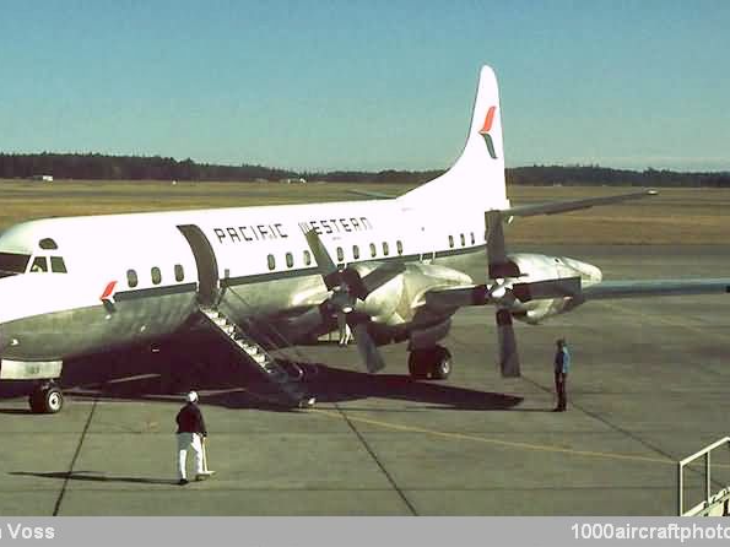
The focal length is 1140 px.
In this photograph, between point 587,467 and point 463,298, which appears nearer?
point 587,467

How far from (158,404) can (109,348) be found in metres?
1.67

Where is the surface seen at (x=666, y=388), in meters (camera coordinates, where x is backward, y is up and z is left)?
(-27.15, -2.72, -7.17)

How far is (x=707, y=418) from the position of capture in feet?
77.6

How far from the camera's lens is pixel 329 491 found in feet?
58.7

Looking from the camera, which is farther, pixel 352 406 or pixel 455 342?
pixel 455 342

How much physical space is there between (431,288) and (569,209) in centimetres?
612

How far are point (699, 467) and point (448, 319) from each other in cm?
844

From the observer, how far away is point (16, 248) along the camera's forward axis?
22960 mm

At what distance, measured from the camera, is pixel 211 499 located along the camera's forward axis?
17.3m

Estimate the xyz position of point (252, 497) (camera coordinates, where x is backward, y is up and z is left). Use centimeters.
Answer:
(-1747, -343, 173)

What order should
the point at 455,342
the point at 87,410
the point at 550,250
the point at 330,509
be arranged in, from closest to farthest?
the point at 330,509 → the point at 87,410 → the point at 455,342 → the point at 550,250

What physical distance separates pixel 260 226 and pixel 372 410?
575 centimetres

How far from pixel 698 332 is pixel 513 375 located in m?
14.0

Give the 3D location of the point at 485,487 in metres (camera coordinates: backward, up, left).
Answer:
(-18.22, -3.42, -1.92)

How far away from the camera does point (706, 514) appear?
1428 centimetres

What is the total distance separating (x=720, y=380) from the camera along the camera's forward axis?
92.4ft

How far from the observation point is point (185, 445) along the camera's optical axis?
18.2 metres

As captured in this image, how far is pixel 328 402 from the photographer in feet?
82.3

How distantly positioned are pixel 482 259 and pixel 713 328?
29.5ft

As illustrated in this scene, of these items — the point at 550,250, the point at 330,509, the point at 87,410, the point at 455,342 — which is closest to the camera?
the point at 330,509

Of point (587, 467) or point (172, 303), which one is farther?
point (172, 303)

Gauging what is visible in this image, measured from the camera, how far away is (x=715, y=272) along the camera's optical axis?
5623 centimetres
